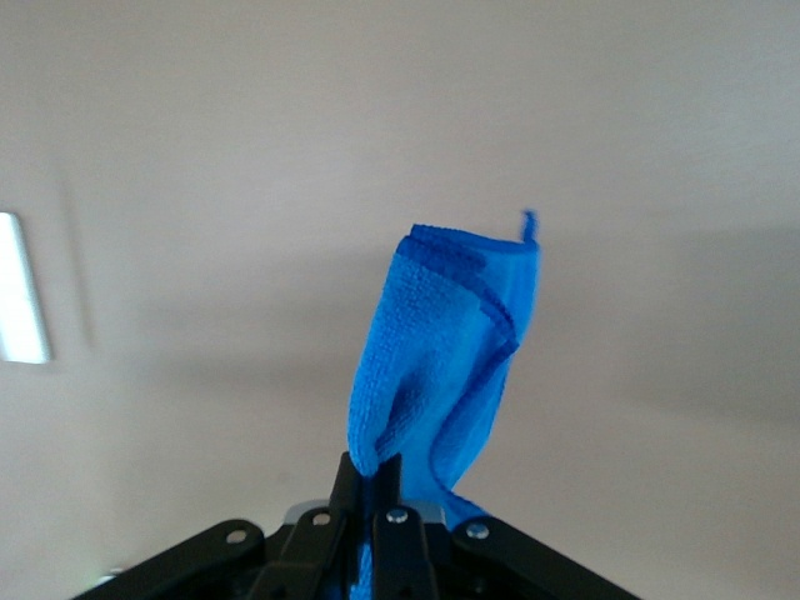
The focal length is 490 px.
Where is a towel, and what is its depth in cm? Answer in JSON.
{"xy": [451, 319], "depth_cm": 14.6}
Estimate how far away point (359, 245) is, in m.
0.49
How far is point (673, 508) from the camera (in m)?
0.42
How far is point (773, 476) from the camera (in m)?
0.39
